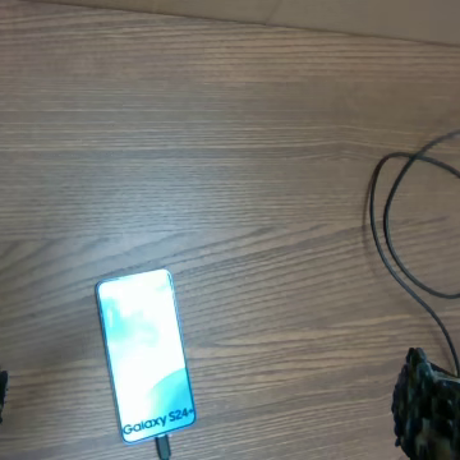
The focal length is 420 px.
How far back from the lens is the phone at <134, 298>?
Answer: Around 16.4in.
Is the phone at <134, 298> leftward or rightward of the gripper?
Answer: Left.
